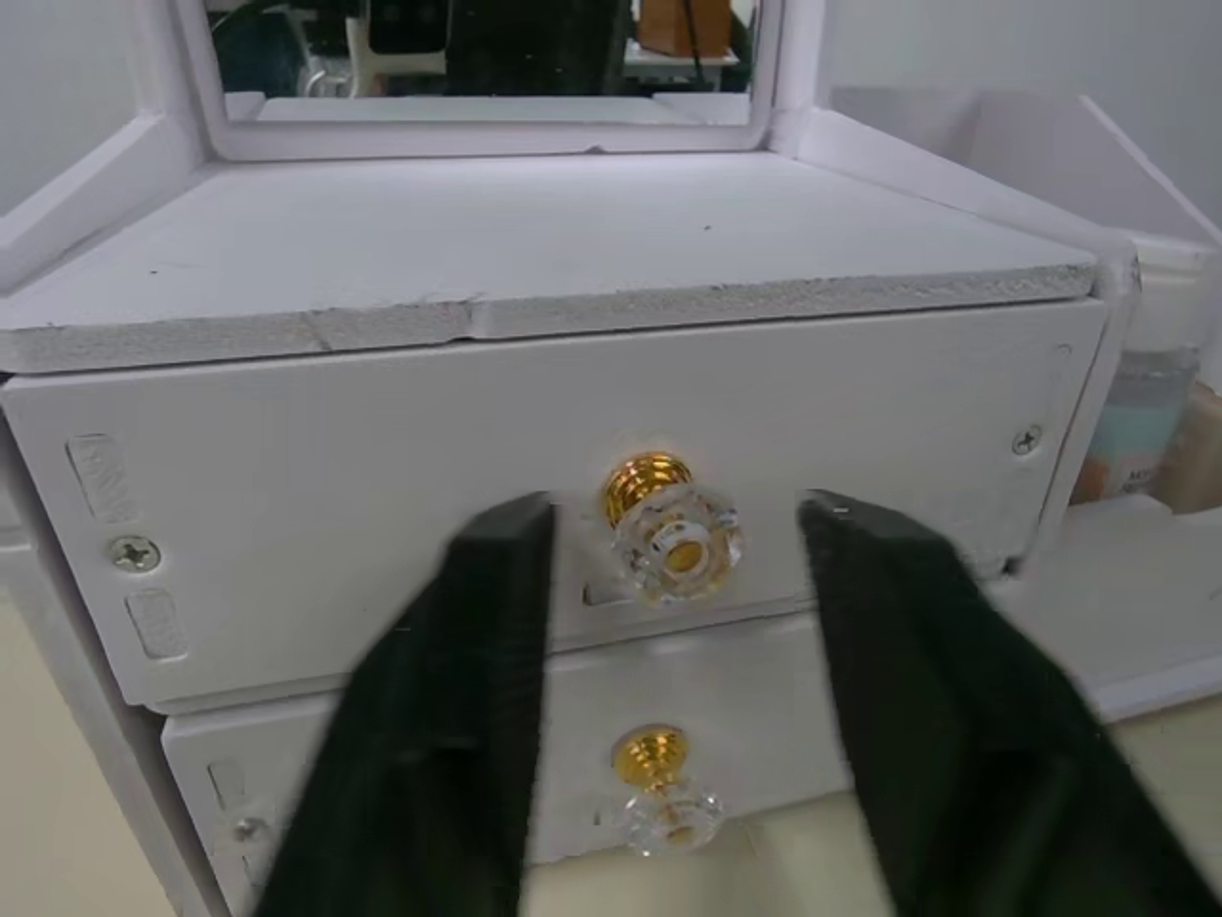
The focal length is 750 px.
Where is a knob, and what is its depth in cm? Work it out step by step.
Location: (676, 543)
Endpoints: (656, 453), (690, 598)
Apparent size = √((690 - 656)² + (598 - 453)²) = 149 px
Real size ≈ 2.2 cm
Distance = focal length · real size / apparent size = 750 · 2.2 / 149 = 11.1 cm
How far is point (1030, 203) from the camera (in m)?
0.134
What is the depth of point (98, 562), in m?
0.097
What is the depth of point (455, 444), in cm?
10.1
